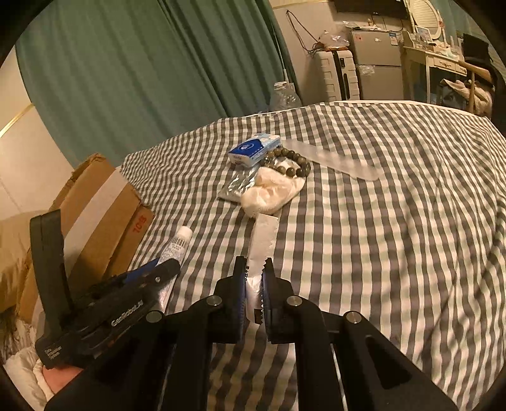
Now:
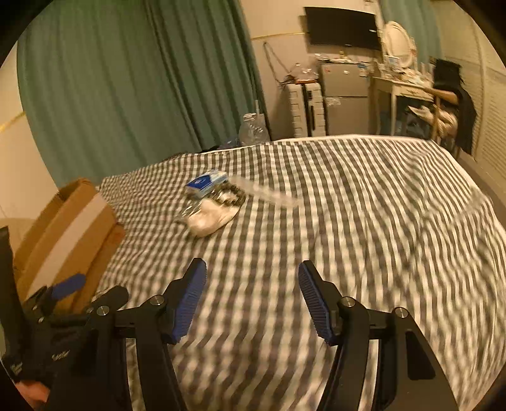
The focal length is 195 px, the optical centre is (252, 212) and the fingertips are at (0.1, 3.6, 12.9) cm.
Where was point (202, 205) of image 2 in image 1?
[258, 176]
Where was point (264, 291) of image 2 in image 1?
[355, 293]
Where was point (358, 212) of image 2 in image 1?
[443, 190]
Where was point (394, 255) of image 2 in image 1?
[480, 244]
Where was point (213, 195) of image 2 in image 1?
[268, 163]
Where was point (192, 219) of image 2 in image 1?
[249, 195]
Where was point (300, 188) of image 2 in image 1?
[376, 156]
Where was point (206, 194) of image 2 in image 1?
[257, 162]
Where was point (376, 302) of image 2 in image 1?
[470, 301]
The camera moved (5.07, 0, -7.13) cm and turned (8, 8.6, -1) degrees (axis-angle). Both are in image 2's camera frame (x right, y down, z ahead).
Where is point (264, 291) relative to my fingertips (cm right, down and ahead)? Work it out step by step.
In image 1: (355, 293)
Lens distortion: too large to triangulate
Depth ≈ 20.8 cm
Right of the camera ≈ 1.4 cm
Down from the camera ≈ 9.0 cm
Offset = (right, down, depth) - fingertips = (1.4, 9.0, 20.8) - (0.1, 3.6, 12.9) = (1.3, 5.4, 7.9) cm
Would the fingertips close on that exact spot? no
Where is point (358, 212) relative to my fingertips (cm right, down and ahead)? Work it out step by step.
In image 1: (443, 190)
Lens distortion: too large to triangulate
Depth ≈ 25.2 cm
Right of the camera ≈ 15.3 cm
Down from the camera ≈ 0.0 cm
Offset = (right, down, depth) - fingertips = (15.3, 0.0, 25.2) - (0.1, 3.6, 12.9) = (15.2, -3.6, 12.3) cm
Would the fingertips close on that exact spot? no
